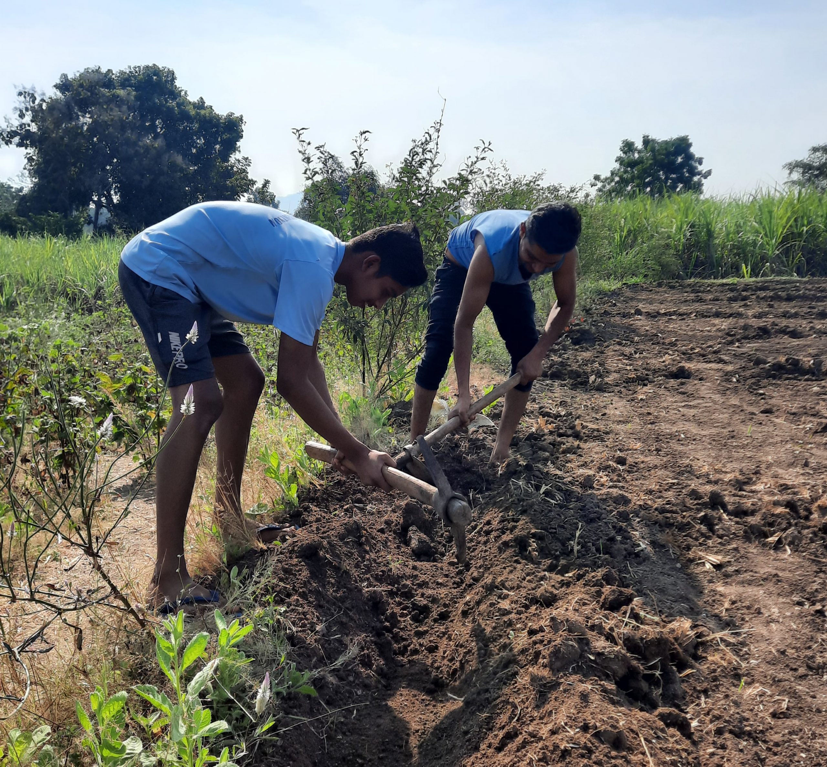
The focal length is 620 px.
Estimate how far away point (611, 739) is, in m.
1.784
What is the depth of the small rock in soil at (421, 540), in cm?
328.5
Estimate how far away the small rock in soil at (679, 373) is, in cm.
593.0
